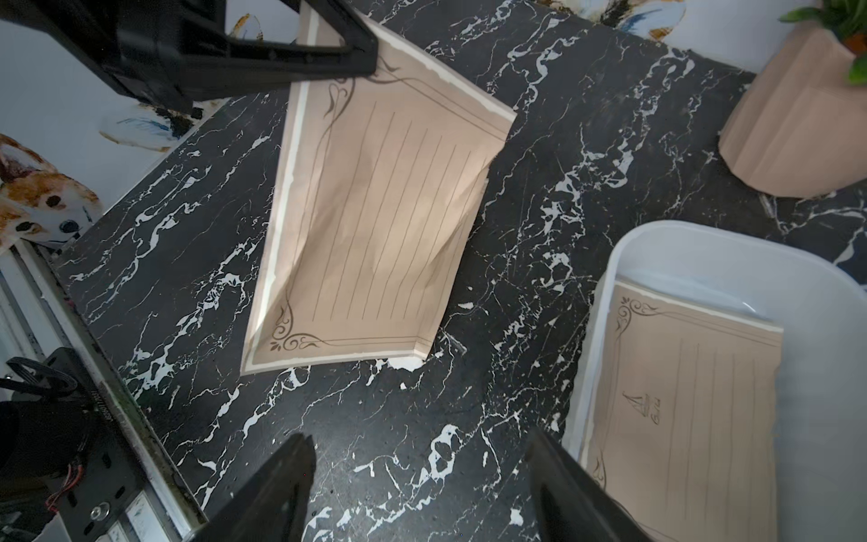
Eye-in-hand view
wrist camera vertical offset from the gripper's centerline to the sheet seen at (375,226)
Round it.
0.03 m up

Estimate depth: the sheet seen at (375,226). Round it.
approx. 0.19 m

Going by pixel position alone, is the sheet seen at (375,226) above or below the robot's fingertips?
above

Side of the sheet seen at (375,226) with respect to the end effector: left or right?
left

